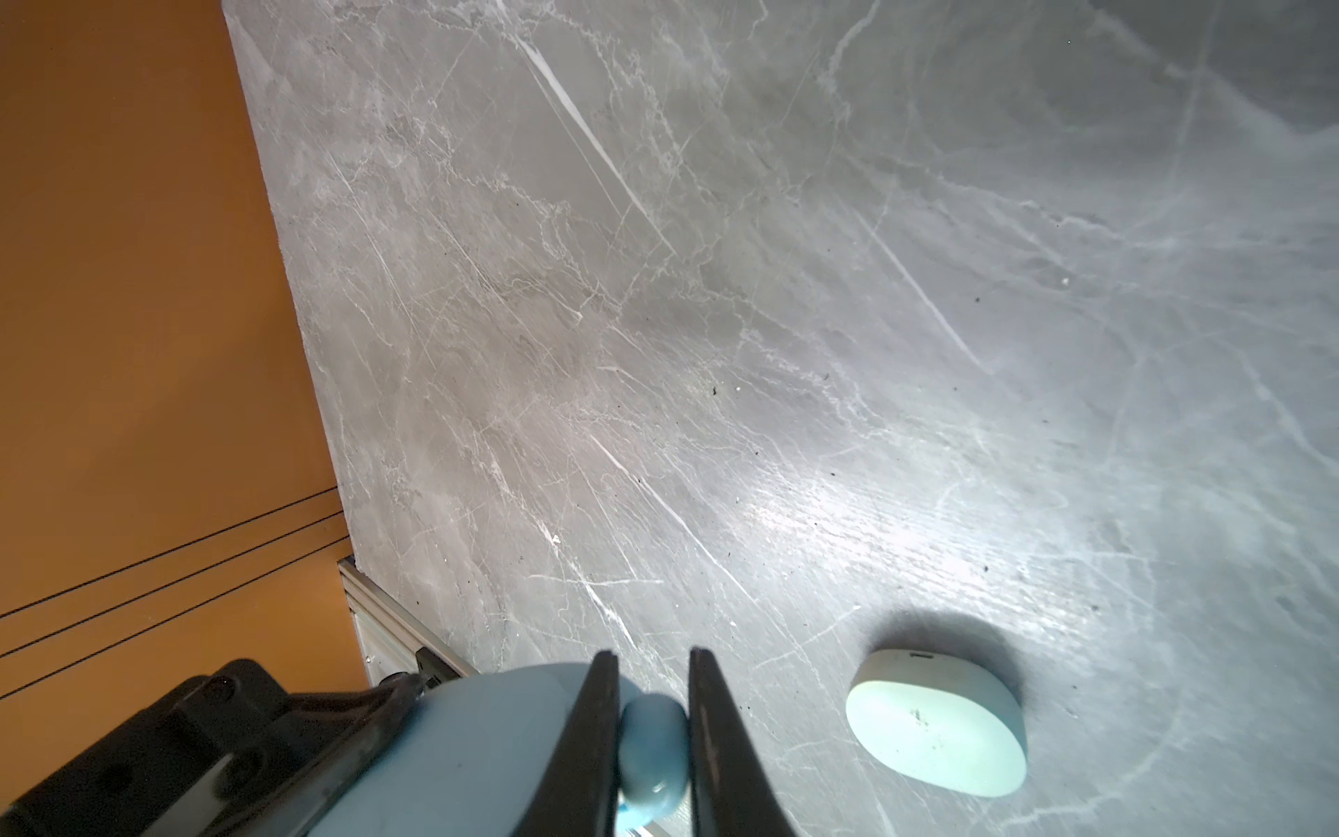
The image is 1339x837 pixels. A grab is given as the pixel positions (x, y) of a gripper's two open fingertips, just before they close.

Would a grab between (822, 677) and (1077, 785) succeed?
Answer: Yes

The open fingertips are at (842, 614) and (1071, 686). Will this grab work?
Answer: No

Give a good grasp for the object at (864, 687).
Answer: [[839, 652], [1056, 748]]

